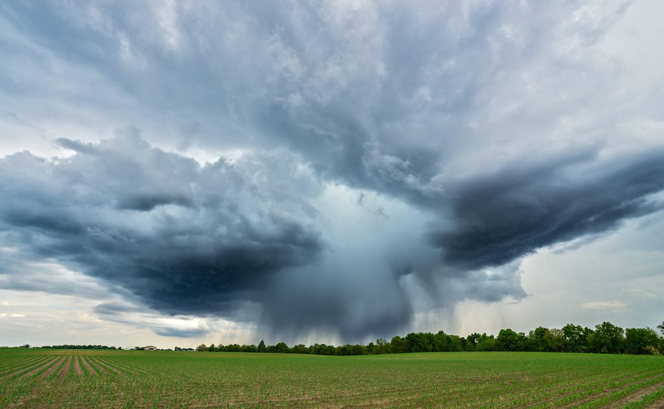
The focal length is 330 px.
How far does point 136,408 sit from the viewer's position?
27.2 meters

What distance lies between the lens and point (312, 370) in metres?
68.7

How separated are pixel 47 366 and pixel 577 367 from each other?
106 m

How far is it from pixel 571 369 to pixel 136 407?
66075mm

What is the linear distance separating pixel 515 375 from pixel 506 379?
6.31 meters

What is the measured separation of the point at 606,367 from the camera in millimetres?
59219

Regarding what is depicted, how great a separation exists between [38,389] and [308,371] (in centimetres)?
4338

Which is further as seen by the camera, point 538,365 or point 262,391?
point 538,365

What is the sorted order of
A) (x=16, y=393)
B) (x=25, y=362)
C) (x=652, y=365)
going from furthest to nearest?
(x=25, y=362), (x=652, y=365), (x=16, y=393)

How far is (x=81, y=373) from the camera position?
54.6 m

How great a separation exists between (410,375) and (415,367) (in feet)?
62.9

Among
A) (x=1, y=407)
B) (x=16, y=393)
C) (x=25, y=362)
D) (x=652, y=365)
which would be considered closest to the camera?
(x=1, y=407)

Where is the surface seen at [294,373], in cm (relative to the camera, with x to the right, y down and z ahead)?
(-693, 3101, 6006)

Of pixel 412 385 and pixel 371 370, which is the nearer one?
pixel 412 385

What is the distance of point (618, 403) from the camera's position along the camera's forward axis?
1036 inches

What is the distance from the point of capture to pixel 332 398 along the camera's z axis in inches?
1257

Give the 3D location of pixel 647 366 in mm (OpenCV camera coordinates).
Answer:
(54680, 28131, 56906)

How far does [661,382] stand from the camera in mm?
36750

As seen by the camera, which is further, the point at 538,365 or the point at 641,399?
the point at 538,365

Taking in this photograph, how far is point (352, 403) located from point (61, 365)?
7744 cm

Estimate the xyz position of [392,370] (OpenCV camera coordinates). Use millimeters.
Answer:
(12004, 33136, 65688)

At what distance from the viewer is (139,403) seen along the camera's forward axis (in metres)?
29.6

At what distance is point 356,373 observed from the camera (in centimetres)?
5966
